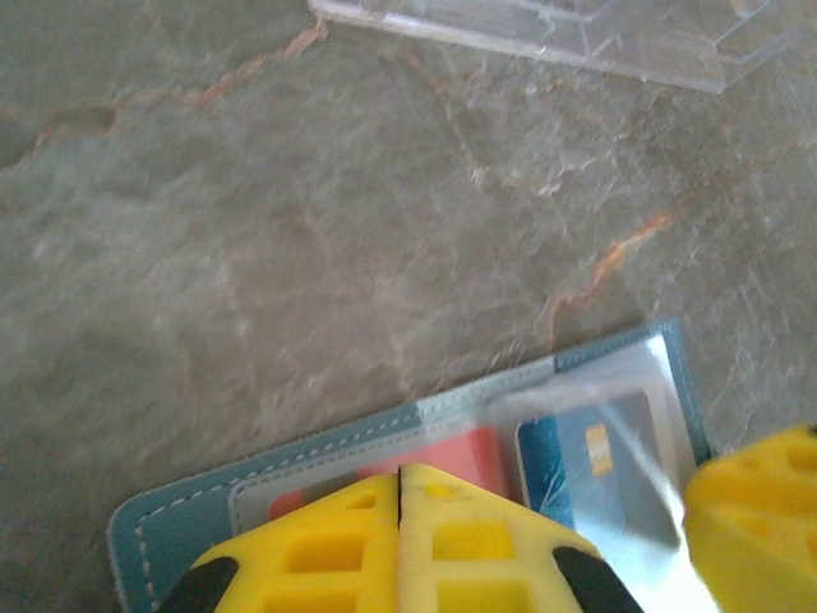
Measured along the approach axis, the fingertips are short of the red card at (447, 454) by 1.5 centimeters.
